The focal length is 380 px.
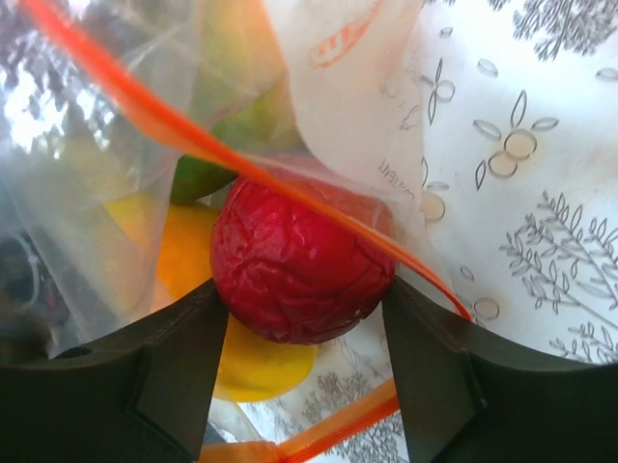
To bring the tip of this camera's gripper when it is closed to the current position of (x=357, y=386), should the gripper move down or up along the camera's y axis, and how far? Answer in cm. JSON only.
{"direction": "down", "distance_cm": 5.1}

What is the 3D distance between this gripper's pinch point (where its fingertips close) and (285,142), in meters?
0.057

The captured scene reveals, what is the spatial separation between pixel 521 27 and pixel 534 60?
0.037 ft

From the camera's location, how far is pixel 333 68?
0.144 metres

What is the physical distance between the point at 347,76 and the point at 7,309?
126 millimetres

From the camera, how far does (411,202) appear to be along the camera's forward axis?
0.479 ft

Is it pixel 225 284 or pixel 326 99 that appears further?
pixel 326 99

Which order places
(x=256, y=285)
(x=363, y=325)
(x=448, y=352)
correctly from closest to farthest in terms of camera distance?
(x=448, y=352) → (x=256, y=285) → (x=363, y=325)

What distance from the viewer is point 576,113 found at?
0.114 meters

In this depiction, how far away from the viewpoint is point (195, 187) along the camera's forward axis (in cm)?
16.5

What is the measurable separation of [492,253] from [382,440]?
10.1cm

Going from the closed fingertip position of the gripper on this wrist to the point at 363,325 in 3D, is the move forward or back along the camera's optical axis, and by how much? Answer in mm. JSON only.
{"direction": "forward", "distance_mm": 19}

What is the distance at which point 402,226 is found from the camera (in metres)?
0.148

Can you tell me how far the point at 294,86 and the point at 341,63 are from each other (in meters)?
0.020

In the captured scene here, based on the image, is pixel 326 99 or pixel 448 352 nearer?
pixel 448 352

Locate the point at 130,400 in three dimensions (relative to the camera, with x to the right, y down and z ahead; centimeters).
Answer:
(-3.3, 3.0, 6.9)

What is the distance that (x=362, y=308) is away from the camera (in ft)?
0.397

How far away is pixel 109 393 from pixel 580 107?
141 mm

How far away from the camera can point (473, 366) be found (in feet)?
0.225

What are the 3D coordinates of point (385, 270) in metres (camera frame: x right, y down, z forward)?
(0.024, 0.011, 0.121)

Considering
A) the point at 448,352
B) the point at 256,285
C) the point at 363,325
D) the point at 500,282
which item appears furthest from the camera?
the point at 363,325

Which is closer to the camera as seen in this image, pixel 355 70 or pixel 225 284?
pixel 225 284

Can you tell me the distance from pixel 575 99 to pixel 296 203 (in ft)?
0.295

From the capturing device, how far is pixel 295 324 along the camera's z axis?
117 mm

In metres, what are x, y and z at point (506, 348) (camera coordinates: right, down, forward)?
(0.041, 0.023, 0.078)

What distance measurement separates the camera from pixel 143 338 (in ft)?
0.278

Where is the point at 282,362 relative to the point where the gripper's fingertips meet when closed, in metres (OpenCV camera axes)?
(-0.010, 0.035, 0.014)
